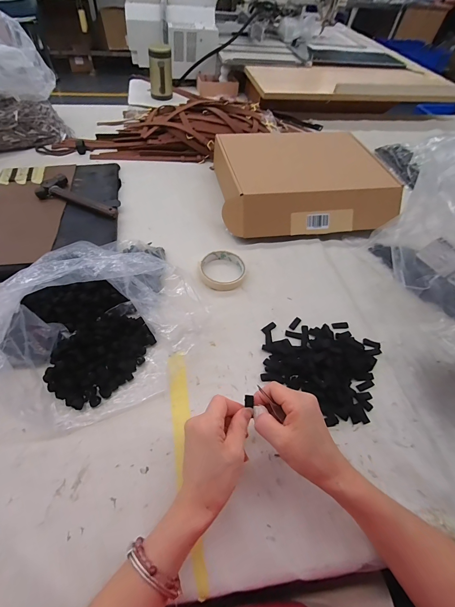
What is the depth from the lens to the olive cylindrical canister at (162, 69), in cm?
104.0
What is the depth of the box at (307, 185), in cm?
64.9
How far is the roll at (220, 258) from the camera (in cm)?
52.1
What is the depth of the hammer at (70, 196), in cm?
60.2
